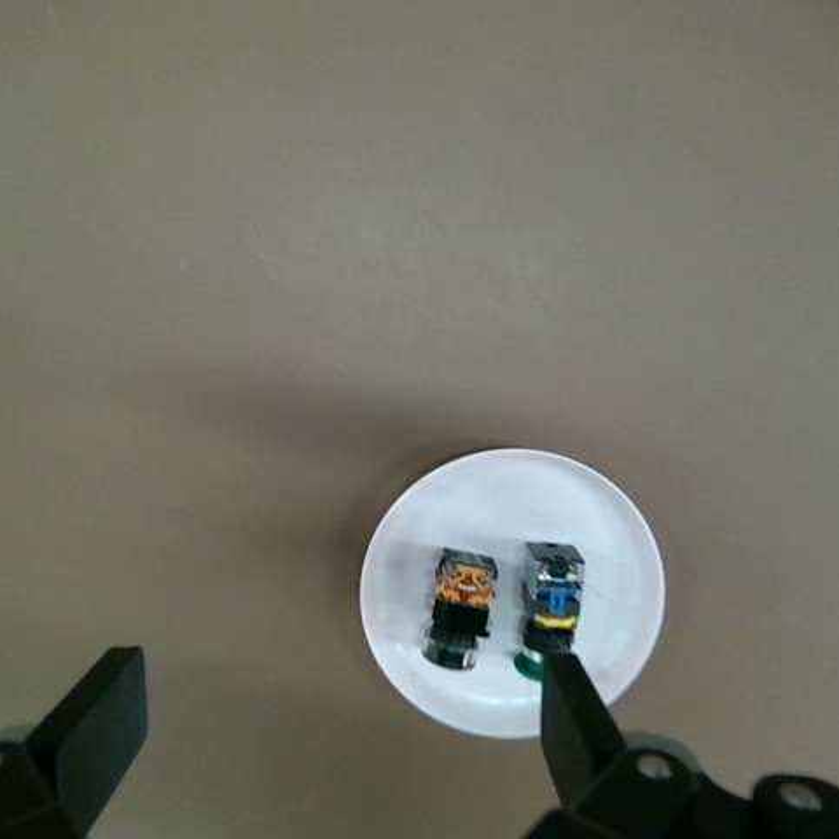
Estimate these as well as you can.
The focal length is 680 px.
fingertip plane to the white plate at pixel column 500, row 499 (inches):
10.0
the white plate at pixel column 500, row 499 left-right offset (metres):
0.079 to the right
